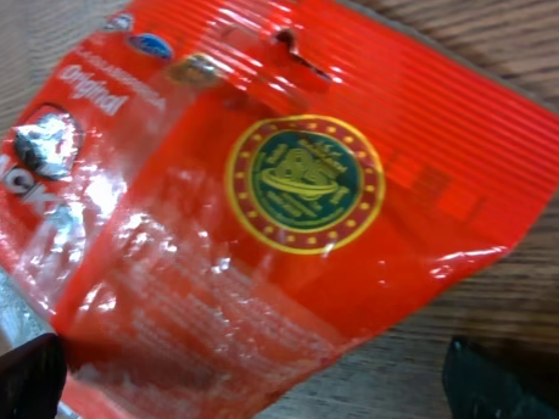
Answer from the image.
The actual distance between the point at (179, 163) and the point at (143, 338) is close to 39 millimeters.
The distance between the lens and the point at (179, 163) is 79 millimeters.
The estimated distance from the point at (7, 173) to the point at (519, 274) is 119 millimeters.
